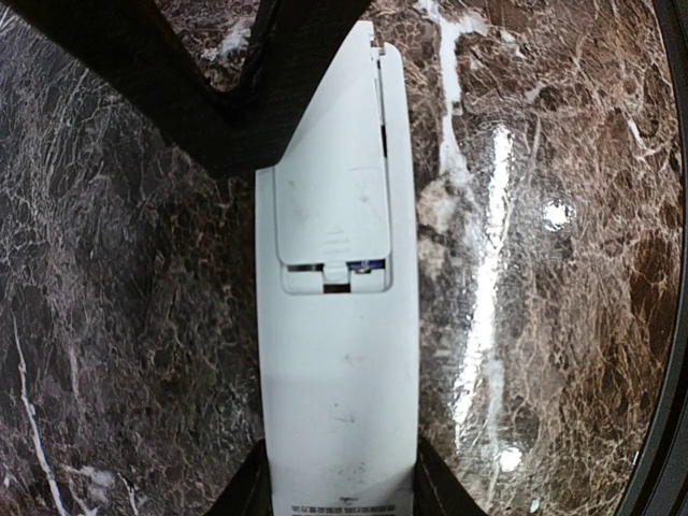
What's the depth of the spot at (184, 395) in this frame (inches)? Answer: That's 3.9 in.
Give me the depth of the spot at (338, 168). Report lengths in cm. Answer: It's roughly 7.7 cm from the lens.
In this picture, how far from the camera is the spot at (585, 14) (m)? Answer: That's 0.097 m.
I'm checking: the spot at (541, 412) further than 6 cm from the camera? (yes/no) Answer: Yes.
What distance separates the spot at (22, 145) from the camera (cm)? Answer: Somewhere near 10.9 cm.
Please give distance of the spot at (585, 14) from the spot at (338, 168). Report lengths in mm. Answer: ~123 mm
